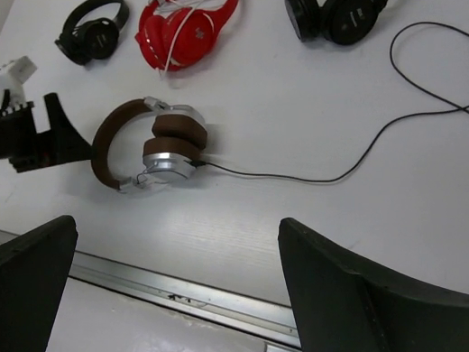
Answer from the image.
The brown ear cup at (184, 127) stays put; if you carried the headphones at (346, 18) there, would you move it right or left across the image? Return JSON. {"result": "left"}
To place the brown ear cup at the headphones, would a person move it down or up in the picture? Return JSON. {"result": "up"}
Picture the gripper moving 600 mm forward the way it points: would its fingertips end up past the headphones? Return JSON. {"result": true}
